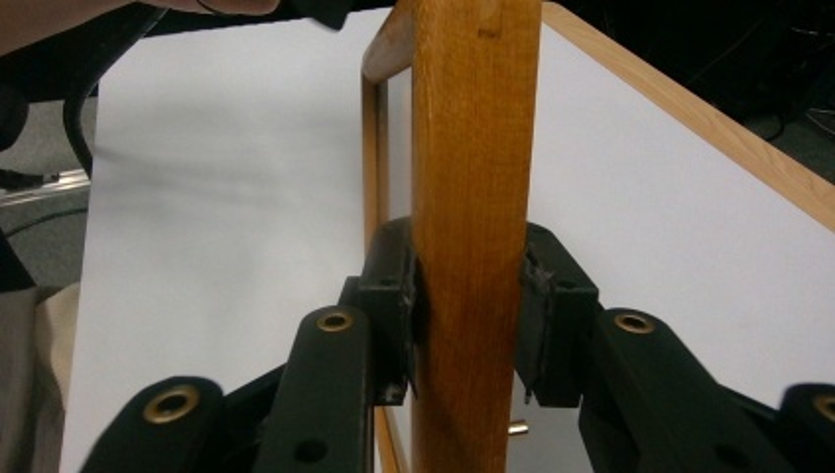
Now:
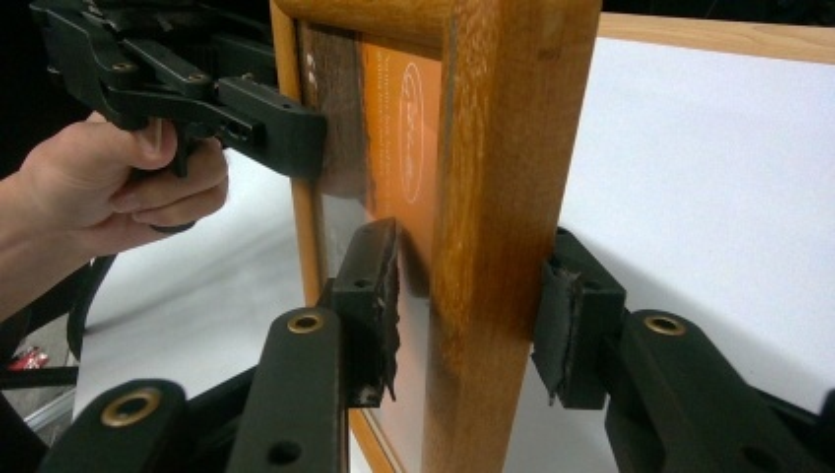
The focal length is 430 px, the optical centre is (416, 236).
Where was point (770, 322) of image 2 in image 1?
hidden
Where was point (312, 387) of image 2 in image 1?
on the gripper
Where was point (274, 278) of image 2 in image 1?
[287, 167]
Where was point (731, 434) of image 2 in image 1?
on the gripper
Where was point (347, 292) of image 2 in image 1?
on the gripper
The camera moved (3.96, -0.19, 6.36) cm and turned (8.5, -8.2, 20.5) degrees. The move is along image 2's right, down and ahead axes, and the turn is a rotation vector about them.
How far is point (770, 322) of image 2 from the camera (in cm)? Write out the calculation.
Match in image 1: hidden, so can't triangulate
Depth ≈ 16.7 cm
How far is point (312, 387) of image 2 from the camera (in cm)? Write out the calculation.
Match in image 1: it moves with the camera, so can't triangulate
Depth ≈ 5.4 cm
